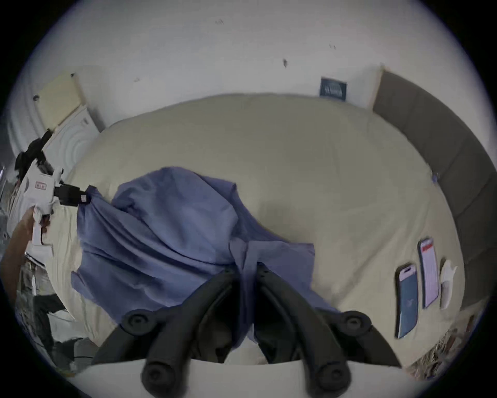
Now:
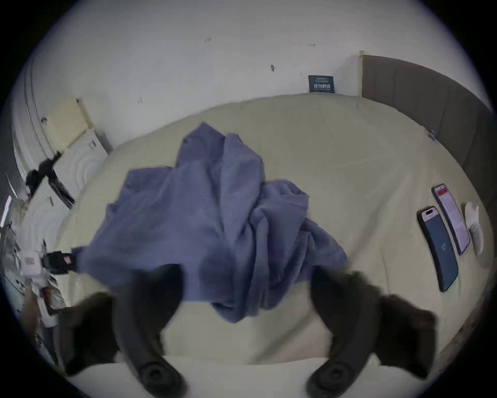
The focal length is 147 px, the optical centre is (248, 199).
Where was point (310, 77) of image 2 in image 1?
[323, 79]
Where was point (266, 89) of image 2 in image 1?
[275, 84]
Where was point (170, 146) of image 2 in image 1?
[165, 142]
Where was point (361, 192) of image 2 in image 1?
[353, 246]
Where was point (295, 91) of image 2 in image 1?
[305, 91]
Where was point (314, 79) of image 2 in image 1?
[326, 83]
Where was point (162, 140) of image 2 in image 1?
[156, 130]
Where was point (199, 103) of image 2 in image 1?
[200, 88]
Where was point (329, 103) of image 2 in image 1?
[339, 118]
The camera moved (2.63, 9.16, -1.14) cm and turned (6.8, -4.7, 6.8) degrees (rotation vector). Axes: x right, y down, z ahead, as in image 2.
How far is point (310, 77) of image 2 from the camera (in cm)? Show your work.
In image 1: (323, 79)
Lens distortion: too large to triangulate
Depth by eye ≈ 66.5 cm
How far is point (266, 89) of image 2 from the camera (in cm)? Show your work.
In image 1: (275, 84)
Lens distortion: too large to triangulate
Depth by eye ≈ 75.7 cm
